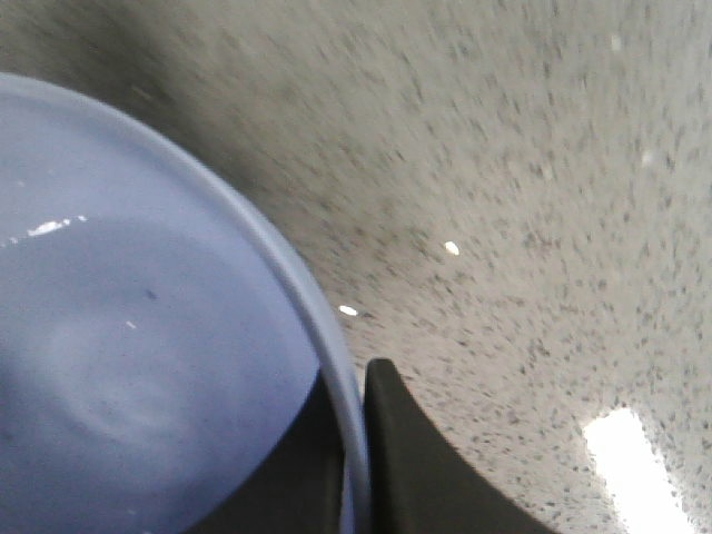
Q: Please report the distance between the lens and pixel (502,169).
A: 19.4 cm.
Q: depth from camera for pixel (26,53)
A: 20.1 cm.
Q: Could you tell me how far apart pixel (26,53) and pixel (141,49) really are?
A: 4.3 cm.
